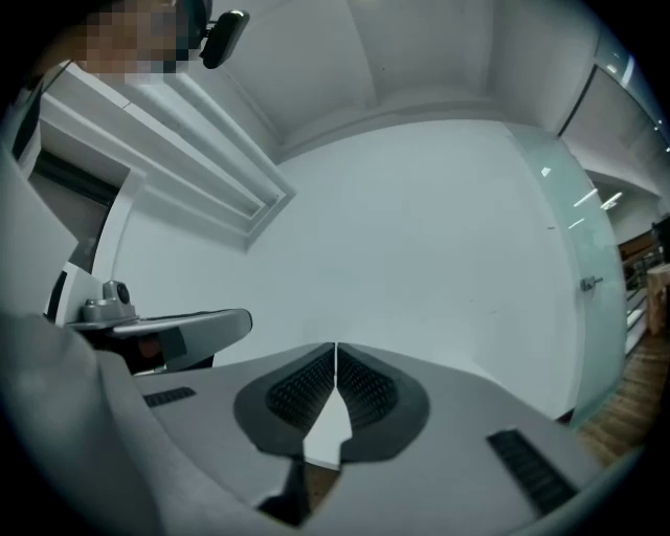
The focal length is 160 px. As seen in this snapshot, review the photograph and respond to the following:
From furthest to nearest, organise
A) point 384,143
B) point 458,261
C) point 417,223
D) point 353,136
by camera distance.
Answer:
point 353,136 → point 384,143 → point 417,223 → point 458,261

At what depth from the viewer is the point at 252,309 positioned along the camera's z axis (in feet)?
3.546

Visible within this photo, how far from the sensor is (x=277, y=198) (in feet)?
4.015

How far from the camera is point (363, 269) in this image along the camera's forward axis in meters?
0.861

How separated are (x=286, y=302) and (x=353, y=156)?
117.7 centimetres

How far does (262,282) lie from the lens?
1.101m

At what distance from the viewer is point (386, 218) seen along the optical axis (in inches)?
34.55

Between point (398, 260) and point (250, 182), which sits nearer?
point (398, 260)

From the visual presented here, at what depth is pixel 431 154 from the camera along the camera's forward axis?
854 millimetres

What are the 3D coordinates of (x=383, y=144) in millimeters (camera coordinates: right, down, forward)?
(355, -931, 1002)

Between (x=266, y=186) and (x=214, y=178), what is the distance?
43.2 centimetres

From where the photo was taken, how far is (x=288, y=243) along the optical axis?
1.088 metres

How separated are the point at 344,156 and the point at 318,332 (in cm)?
128.2

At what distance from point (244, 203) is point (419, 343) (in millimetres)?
1651

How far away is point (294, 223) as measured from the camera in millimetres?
1110

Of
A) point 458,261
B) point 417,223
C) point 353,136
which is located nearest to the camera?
point 458,261

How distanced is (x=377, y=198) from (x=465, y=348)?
0.958 metres

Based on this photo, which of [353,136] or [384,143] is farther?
[353,136]

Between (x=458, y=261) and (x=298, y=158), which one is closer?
(x=458, y=261)

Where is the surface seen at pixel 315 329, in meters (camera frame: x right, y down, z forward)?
(-0.124, 0.361, 0.876)

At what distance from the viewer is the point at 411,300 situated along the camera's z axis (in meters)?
0.738

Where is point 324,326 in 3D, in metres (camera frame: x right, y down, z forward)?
(-0.074, 0.336, 0.863)

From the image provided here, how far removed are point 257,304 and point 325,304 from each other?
555 millimetres
